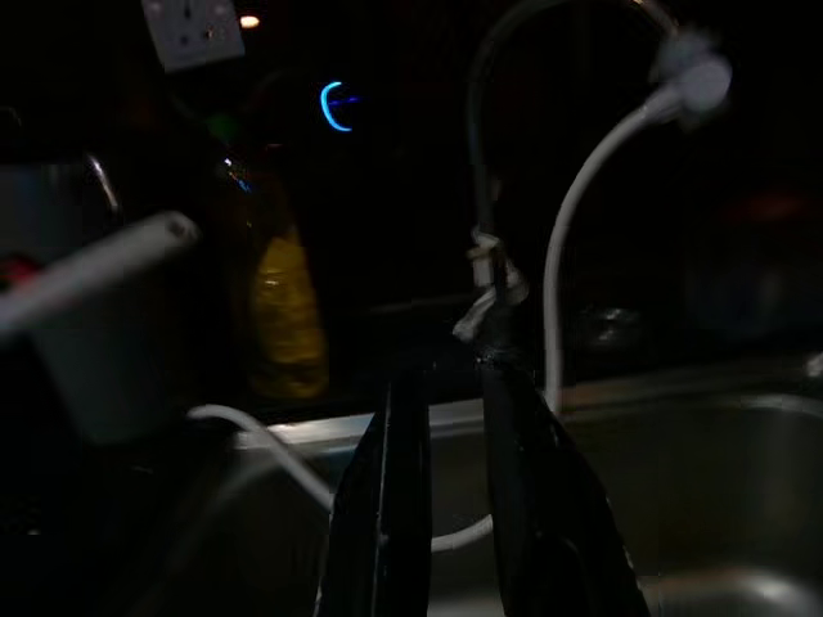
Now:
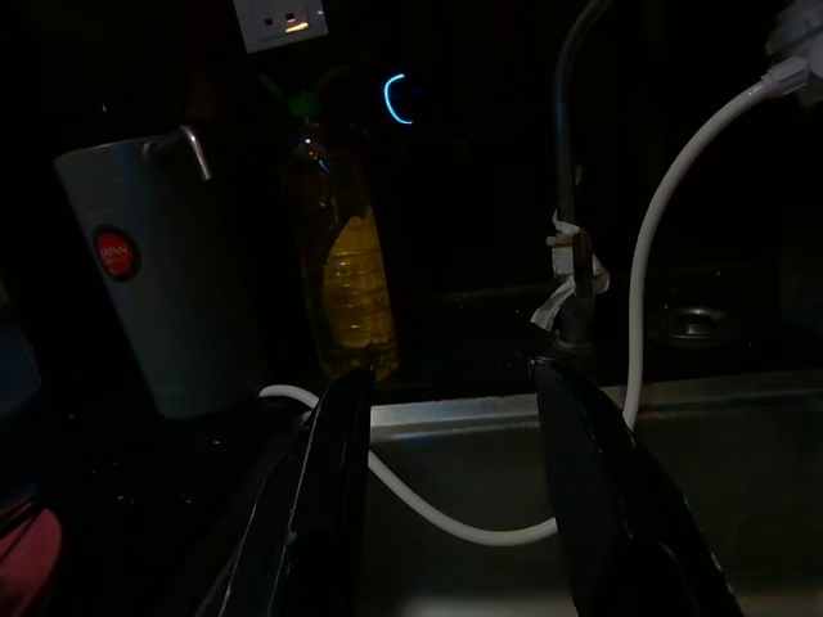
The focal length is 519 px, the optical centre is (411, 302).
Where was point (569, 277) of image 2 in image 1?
[489, 288]
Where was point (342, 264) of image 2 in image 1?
[269, 282]
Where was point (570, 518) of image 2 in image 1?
on the gripper
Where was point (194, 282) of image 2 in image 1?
[114, 307]
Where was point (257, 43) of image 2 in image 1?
[173, 61]
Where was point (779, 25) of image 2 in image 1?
[659, 56]
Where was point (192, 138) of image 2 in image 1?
[97, 167]
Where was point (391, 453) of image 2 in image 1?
[324, 467]
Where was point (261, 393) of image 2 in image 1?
[188, 415]
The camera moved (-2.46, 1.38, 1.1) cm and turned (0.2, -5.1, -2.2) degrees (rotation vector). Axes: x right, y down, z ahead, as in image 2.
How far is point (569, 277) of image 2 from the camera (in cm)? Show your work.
Match in image 1: (489, 288)
Lens distortion: small
Without the rotation = (489, 288) rotated by (-0.2, 5.1, 2.2) degrees = (537, 294)
Disparity in x = 537 − 569 = -32 px
Pixels from centre = 537 − 411 = 126 px
Depth = (focal length × move right − pixels from centre × move ahead) ÷ disparity = (519 × (-2.46) − 126 × 1.1) ÷ (-32) = (-1276.74 − 138.6) ÷ (-32) = -1415.34 ÷ (-32) = 44.2 cm
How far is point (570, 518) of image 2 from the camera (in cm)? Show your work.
Match in image 1: it moves with the camera, so can't triangulate
Estimated depth ≈ 8.0 cm
